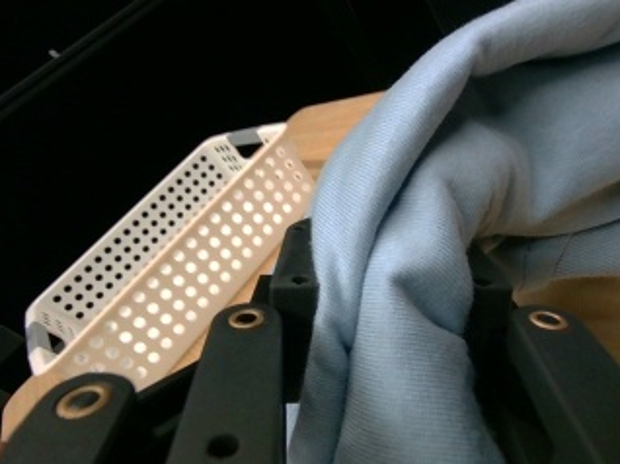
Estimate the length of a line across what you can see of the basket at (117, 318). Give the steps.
Actual size ~ 26.7 cm
Edge pixels: (63, 375), (292, 146)
Size in pixels = sqrt((292 - 63)**2 + (375 - 146)**2) = 324 px
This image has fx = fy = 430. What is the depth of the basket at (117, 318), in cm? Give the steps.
Distance from the camera = focal length * actual size / size in pixels = 430 * 26.7 / 324 = 35.4 cm
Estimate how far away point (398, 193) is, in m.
0.082
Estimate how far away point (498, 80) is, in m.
0.097
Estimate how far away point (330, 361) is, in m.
0.075
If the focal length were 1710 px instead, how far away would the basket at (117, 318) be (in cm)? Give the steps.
Distance from the camera = focal length * actual size / size in pixels = 1710 * 26.7 / 324 = 140.9 cm
